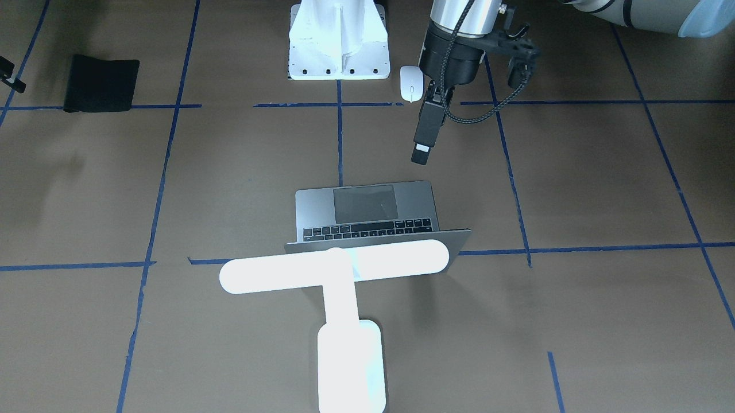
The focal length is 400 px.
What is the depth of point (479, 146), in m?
0.966
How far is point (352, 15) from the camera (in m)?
0.946
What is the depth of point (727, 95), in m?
1.070
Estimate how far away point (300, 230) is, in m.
0.845
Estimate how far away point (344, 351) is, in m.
0.433
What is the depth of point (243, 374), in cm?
73.6
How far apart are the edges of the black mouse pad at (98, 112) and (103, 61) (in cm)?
15.3
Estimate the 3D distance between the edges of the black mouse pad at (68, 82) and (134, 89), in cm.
14.5
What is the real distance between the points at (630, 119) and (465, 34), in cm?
80.1
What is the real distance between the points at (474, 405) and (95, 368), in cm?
70.0
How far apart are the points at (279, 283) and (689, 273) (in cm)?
88.7
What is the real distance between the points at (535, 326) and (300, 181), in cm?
58.2
